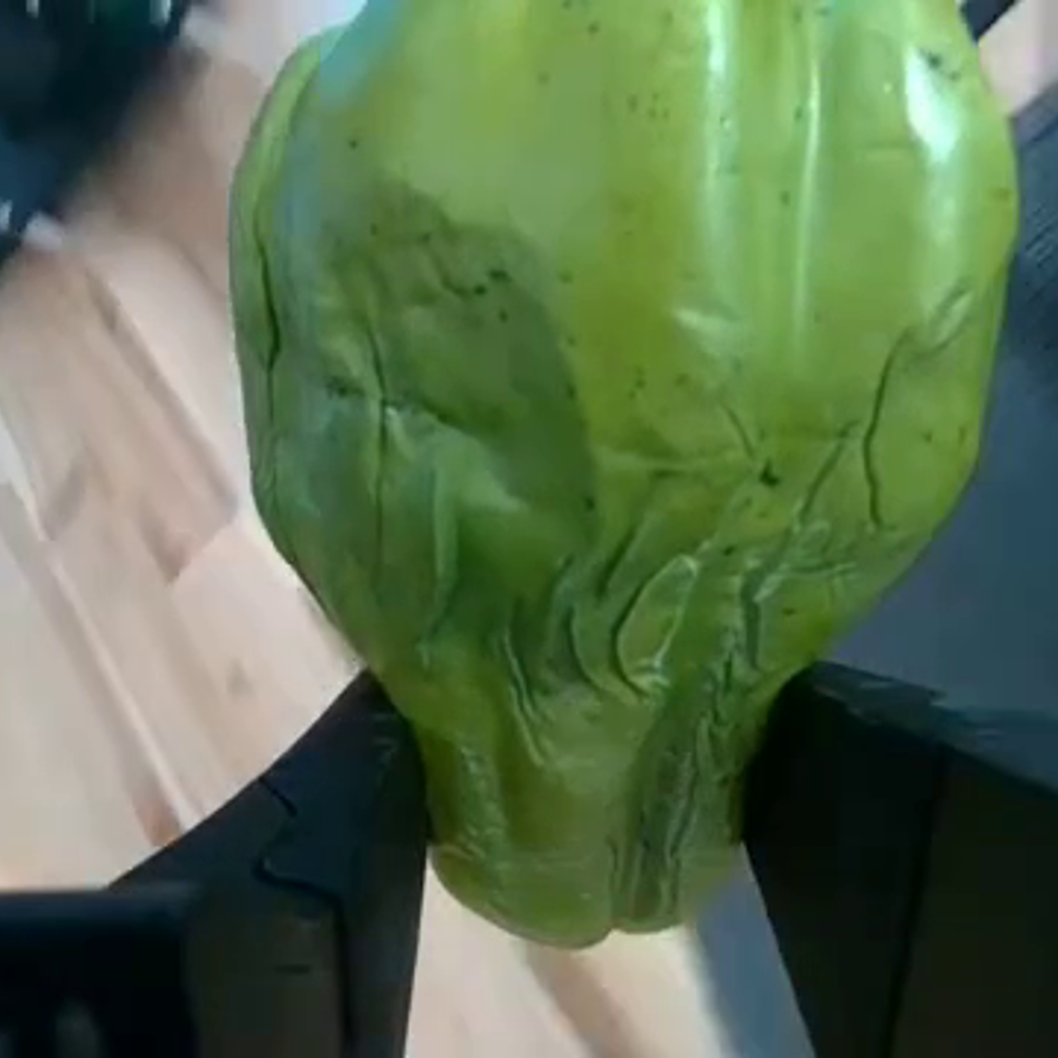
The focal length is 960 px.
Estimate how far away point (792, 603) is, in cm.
7.7
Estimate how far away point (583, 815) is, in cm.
8.6
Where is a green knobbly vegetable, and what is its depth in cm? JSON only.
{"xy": [627, 221], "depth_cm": 6.3}
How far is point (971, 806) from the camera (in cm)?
6.0
